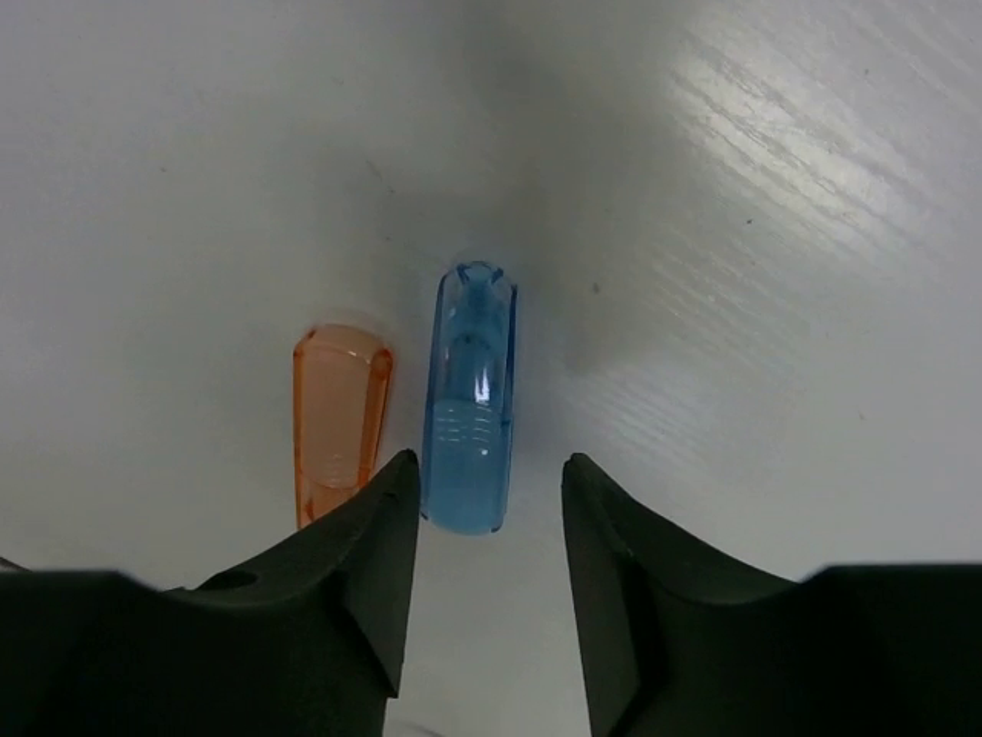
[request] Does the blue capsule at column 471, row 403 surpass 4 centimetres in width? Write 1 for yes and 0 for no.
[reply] 0
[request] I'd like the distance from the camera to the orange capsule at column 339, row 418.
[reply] ~17.6 centimetres.
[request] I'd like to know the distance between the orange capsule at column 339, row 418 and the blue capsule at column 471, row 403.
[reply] ~4.2 centimetres.
